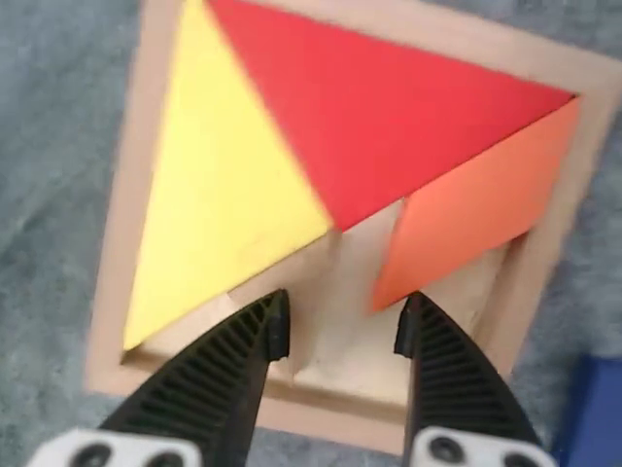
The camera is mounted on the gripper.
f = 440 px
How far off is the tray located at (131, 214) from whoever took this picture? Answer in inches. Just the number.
5.3
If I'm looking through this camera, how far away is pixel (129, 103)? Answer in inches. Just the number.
5.0
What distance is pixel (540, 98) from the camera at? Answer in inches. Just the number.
4.8
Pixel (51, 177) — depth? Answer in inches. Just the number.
5.4
